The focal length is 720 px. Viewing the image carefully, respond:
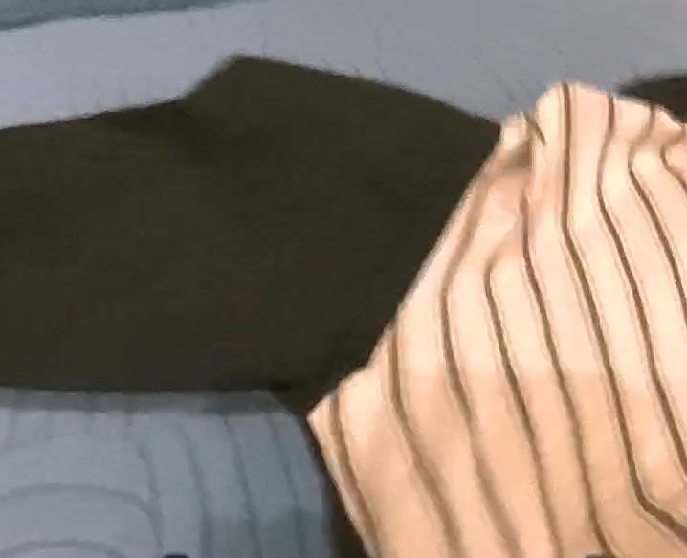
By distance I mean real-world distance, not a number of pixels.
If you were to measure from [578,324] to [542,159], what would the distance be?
10.7 centimetres

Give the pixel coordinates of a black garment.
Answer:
[92, 256]

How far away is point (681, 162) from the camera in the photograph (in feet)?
1.245

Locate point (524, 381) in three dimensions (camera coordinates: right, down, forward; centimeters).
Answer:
(7.3, 4.0, 28.1)

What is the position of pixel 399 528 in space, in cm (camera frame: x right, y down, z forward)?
(2.0, 8.8, 24.2)

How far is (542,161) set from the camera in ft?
1.203

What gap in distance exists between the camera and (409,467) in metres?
0.258

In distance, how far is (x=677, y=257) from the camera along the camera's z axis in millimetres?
330

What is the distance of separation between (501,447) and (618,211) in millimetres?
153

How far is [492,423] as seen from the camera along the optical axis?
26.9 cm

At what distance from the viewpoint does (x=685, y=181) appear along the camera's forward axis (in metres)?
0.368

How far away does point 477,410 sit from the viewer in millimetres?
273

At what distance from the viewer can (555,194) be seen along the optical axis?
0.350m
